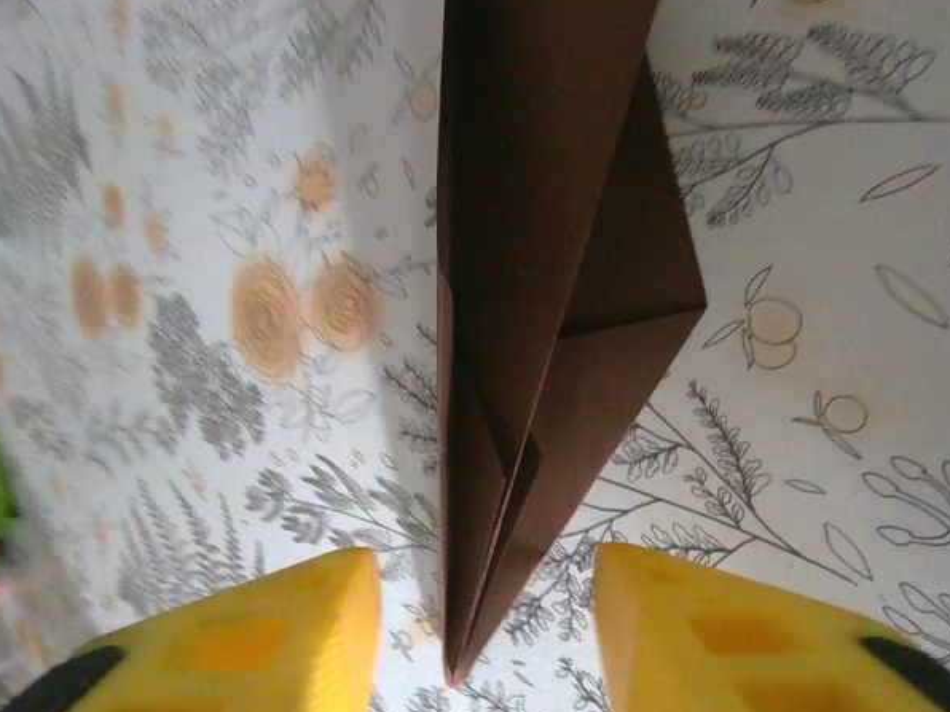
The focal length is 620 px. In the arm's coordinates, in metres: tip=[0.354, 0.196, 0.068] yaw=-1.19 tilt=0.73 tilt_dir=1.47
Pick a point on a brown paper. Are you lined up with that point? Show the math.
Brown paper: pixel (565, 362)
Spot straight below the gripper: (640, 473)
Error right in the image ~ -0.013 m
Error up in the image ~ 0.025 m
Image right, in the arm's axes = (cos(yaw), sin(yaw)) = (cos(-1.19), sin(-1.19)) = (0.372, -0.928)
Image up, in the arm's axes = (-sin(yaw), cos(yaw)) = (0.928, 0.372)
Move = error right * image right + error up * image up = -0.013 * (0.372, -0.928) + 0.025 * (0.928, 0.372) = (0.018, 0.021) m
Target = tip + move = (0.354, 0.196) + (0.018, 0.021) = (0.372, 0.217) m
Distance to move = sqrt(0.018**2 + 0.021**2) = 0.028 m
Lined up (within 0.02 m)? 0.028 >= 0.02, so no
